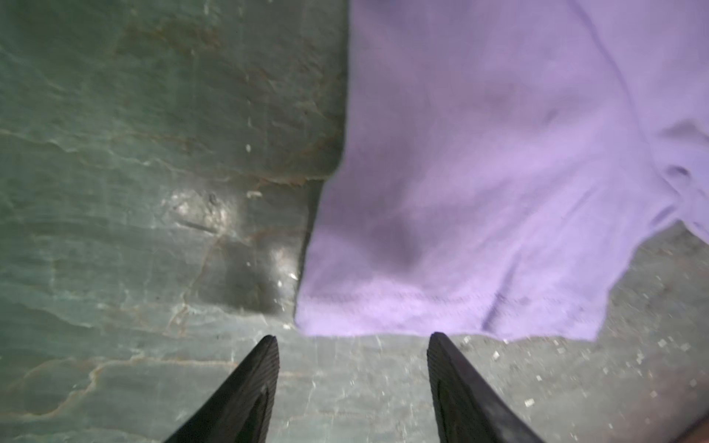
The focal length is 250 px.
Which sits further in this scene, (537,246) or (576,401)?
(576,401)

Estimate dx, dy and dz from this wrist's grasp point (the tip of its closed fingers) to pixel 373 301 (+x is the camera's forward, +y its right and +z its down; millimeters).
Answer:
(20, 10, -12)

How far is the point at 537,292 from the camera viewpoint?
5.28 inches

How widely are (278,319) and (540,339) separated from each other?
6.26 inches

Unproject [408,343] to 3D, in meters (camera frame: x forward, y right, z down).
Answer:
(0.131, 0.028, 0.065)

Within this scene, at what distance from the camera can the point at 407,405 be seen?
0.505 feet

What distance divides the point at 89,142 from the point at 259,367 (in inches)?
3.06

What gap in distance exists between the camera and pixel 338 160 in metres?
0.085

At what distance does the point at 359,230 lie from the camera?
0.321ft

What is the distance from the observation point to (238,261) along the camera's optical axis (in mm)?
93

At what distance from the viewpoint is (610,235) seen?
12.6 centimetres

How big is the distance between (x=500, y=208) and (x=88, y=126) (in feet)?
0.466

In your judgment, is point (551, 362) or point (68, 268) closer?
point (68, 268)

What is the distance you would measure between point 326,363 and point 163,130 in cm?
11.4

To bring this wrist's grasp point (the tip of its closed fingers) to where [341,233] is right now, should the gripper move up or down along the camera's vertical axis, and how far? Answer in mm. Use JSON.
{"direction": "up", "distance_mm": 43}

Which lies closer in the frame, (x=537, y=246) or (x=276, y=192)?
(x=276, y=192)

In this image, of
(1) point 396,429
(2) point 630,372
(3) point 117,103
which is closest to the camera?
(3) point 117,103

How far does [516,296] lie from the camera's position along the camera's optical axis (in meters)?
0.132

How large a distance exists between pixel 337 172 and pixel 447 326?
3.89 inches

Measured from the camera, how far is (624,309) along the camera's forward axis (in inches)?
6.27

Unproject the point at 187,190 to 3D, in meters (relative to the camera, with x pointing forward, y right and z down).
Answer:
(0.079, -0.053, -0.006)

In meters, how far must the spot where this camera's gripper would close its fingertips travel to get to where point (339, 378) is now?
0.048

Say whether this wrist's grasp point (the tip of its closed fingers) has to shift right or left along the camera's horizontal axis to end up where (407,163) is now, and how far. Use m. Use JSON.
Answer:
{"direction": "right", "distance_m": 0.020}

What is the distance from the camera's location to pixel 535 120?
9.3cm

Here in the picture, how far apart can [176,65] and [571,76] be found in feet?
0.420

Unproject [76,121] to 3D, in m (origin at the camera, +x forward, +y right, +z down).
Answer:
(0.067, -0.075, -0.023)

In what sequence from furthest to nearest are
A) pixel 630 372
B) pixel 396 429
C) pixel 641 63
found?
pixel 630 372
pixel 396 429
pixel 641 63
